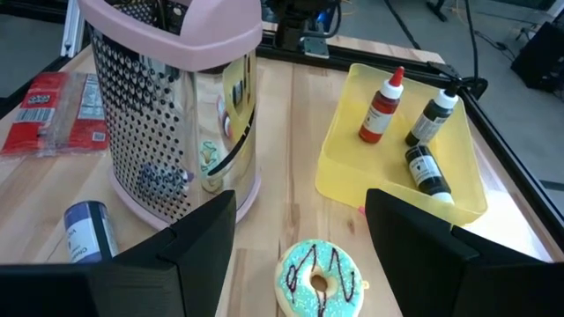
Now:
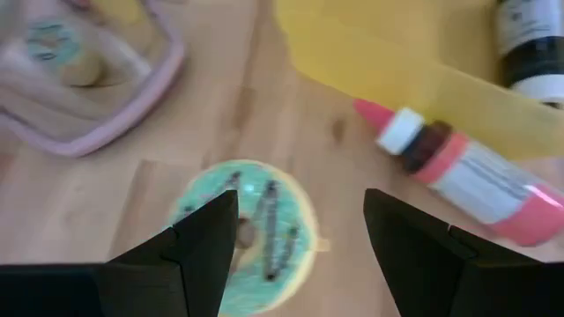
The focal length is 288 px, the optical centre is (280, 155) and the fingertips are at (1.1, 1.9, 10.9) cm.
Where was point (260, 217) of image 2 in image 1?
[331, 268]
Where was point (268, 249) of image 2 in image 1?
[342, 285]
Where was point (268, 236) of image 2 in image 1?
[340, 278]
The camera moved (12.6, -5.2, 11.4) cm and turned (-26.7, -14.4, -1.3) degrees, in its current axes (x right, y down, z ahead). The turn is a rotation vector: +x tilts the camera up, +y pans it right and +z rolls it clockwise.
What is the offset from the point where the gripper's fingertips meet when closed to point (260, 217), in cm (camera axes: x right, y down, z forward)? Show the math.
Match in image 1: (331, 268)
Lens distortion: small
With the camera's turn undone = (331, 268) rotated by (26.7, 14.4, 1.3) degrees = (404, 133)
Disparity in x = 404 - 260 = 144 px
Pixels from centre = 404 - 280 = 124 px
Depth = (focal length · move right - pixels from centre · move ahead) / disparity = (288 · 12.6 - 124 · 11.4) / 144 = (3628.8 - 1413.6) / 144 = 2215.2 / 144 = 15.4 cm
Right of the camera = (x - centre x) · depth / focal length = (260 - 280) · 15.4 / 288 = -1.1 cm
Down from the camera = (y - centre y) · depth / focal length = (217 - 155) · 15.4 / 288 = 3.3 cm
From the fingertips = (right, down, depth) - fingertips = (-1.1, 3.3, 15.4) - (1.1, 1.9, 10.9) = (-2.2, 1.4, 4.5) cm
Between the fingers? no
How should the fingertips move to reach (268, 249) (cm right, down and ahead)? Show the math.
Match in image 1: (342, 285)
Lens distortion: small
With the camera's turn undone = (342, 285) rotated by (26.7, 14.4, 1.3) degrees = (413, 149)
Disparity in x = 413 - 268 = 145 px
Pixels from centre = 413 - 280 = 133 px
Depth = (focal length · move right - pixels from centre · move ahead) / disparity = (288 · 12.6 - 133 · 11.4) / 145 = (3628.8 - 1516.2) / 145 = 2112.6 / 145 = 14.6 cm
Right of the camera = (x - centre x) · depth / focal length = (268 - 280) · 14.6 / 288 = -0.6 cm
Down from the camera = (y - centre y) · depth / focal length = (249 - 155) · 14.6 / 288 = 4.8 cm
From the fingertips = (right, down, depth) - fingertips = (-0.6, 4.8, 14.6) - (1.1, 1.9, 10.9) = (-1.7, 2.9, 3.7) cm
Between the fingers? no
